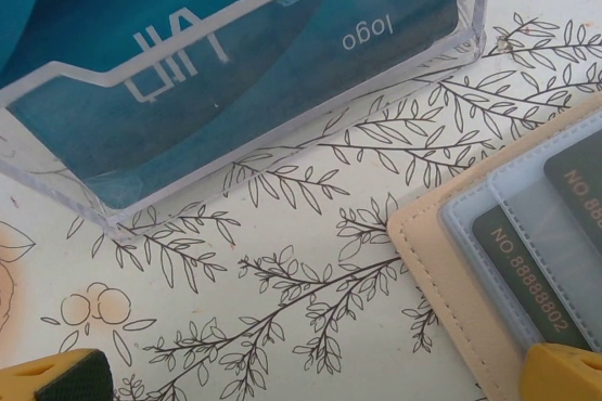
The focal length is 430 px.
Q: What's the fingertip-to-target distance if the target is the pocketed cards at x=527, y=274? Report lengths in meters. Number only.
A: 0.052
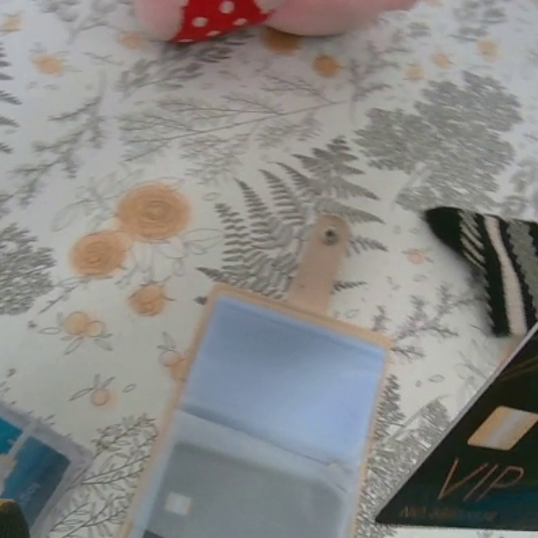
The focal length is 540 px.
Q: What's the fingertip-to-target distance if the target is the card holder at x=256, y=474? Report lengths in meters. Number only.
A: 0.166
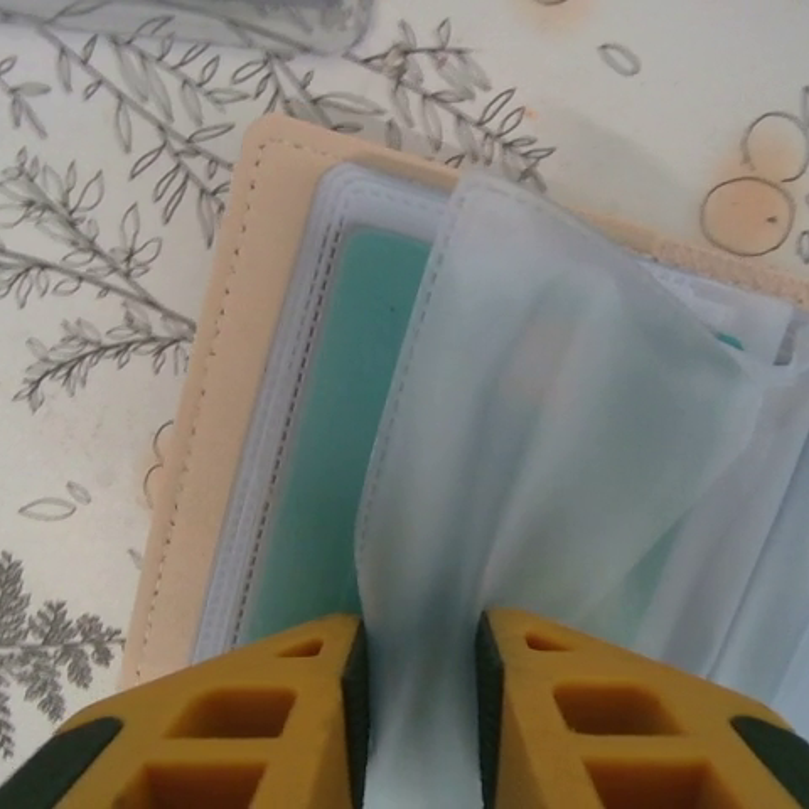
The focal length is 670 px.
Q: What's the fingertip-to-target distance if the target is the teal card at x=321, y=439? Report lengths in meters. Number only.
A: 0.033
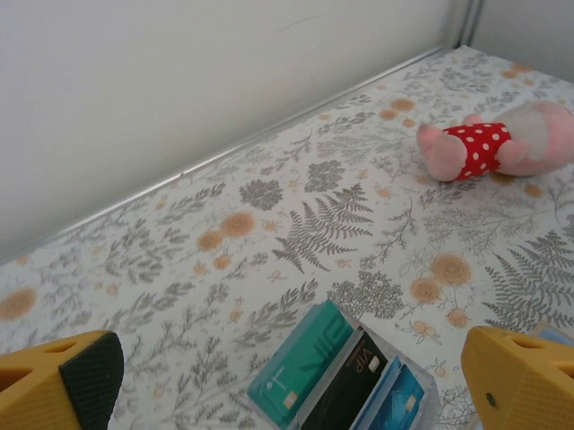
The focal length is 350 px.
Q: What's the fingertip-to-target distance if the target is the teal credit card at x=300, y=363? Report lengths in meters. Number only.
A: 0.192
